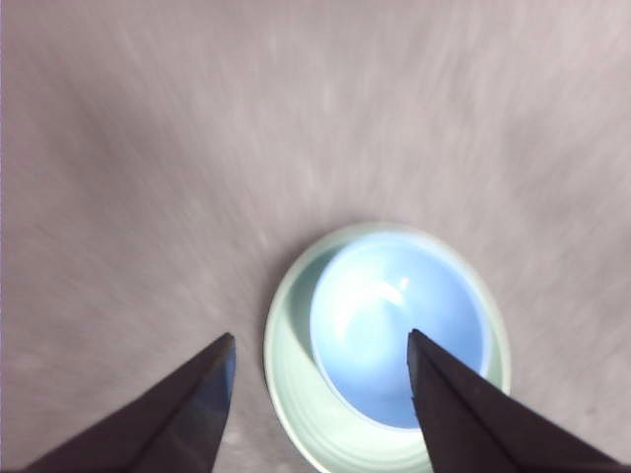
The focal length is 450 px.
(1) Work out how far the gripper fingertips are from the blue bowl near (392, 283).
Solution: That's about 0.264 meters.
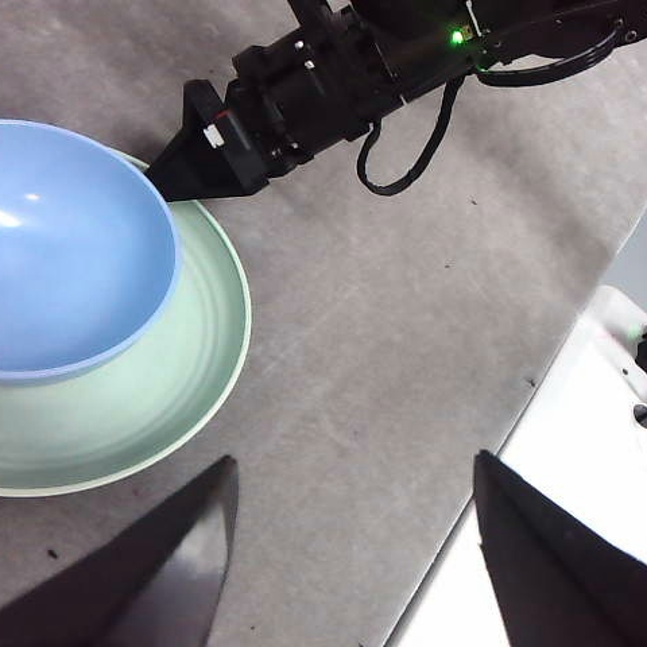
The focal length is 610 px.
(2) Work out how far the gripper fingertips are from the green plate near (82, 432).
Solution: That's about 0.217 meters.
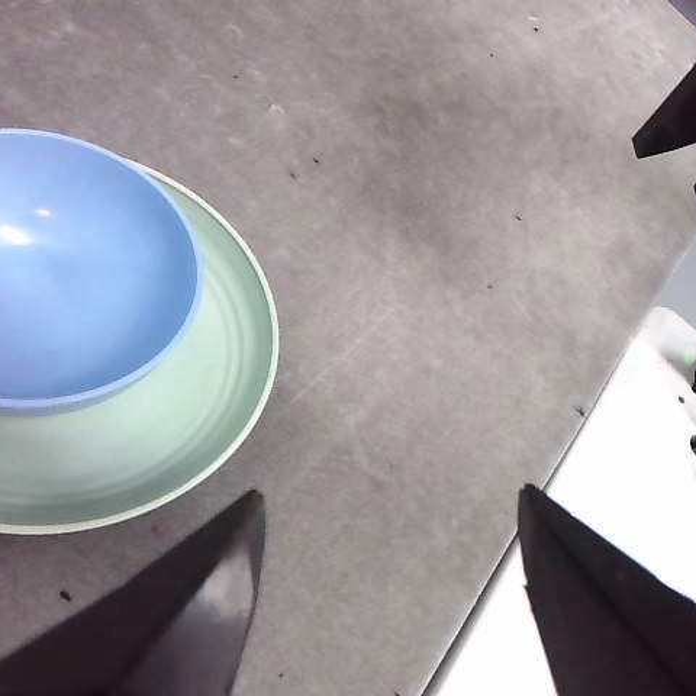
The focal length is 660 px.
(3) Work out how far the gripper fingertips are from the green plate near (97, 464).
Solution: That's about 0.214 meters.
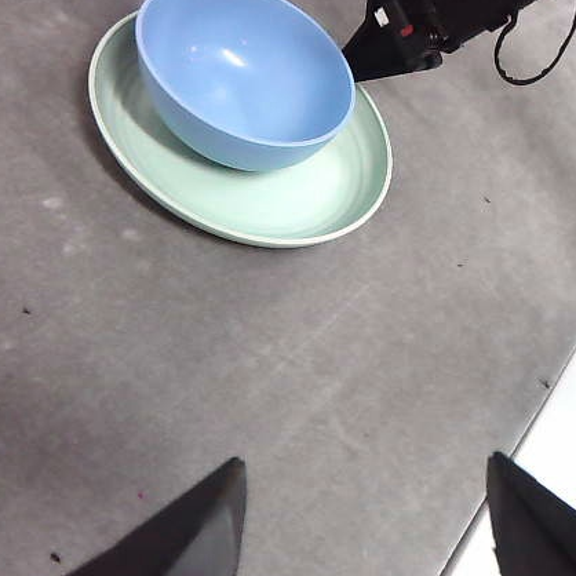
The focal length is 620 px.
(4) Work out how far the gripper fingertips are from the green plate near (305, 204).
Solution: That's about 0.324 meters.
